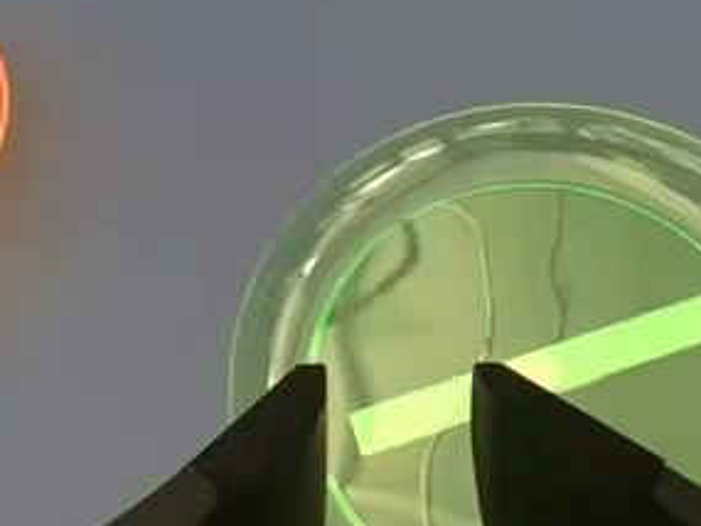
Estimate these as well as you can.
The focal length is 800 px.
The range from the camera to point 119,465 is 21.5 cm.
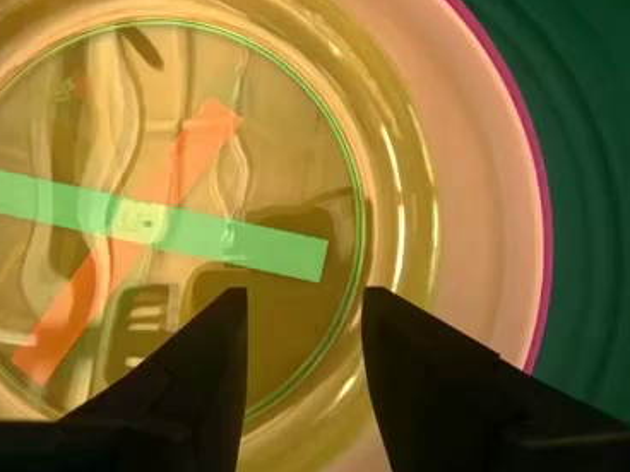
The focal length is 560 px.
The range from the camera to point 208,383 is 6.6 cm.
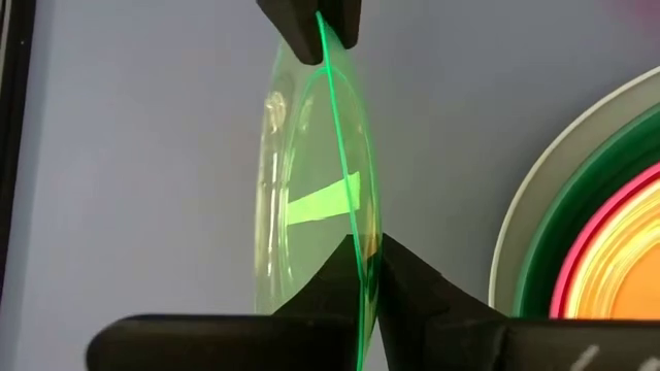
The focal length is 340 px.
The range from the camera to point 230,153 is 24.8 cm.
